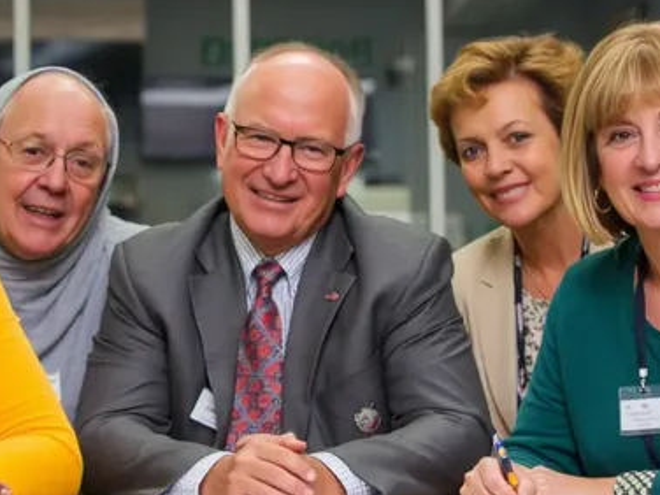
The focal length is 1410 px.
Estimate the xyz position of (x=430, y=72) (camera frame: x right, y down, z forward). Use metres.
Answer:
(0.52, -0.90, 7.31)

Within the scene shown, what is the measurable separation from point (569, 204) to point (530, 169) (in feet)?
2.63

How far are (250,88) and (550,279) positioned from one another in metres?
0.82

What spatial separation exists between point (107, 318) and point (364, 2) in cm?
494

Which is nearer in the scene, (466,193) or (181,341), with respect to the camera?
(181,341)

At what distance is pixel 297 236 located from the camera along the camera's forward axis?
278 centimetres

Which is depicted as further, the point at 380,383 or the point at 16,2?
the point at 16,2

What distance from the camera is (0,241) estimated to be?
3161mm

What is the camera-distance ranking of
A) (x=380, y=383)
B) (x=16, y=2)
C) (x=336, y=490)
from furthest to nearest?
(x=16, y=2)
(x=380, y=383)
(x=336, y=490)

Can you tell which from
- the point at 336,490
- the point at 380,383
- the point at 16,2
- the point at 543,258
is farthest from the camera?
the point at 16,2

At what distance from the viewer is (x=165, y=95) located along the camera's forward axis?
7.42 m

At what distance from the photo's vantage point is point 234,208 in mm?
2804

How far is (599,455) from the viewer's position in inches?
86.9

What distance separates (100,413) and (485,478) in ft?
2.81

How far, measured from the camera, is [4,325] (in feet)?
7.91

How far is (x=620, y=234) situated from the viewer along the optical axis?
2.37m

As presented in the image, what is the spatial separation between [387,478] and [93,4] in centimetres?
554

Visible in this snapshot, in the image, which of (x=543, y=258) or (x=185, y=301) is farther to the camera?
(x=543, y=258)

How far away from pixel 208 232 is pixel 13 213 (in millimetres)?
522

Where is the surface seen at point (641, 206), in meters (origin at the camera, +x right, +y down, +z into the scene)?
(0.48, -0.06, 2.18)

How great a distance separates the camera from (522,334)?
3076 millimetres

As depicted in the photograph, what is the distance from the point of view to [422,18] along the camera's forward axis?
737 centimetres

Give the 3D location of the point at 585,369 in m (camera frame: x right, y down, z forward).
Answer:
(0.40, 0.19, 2.24)
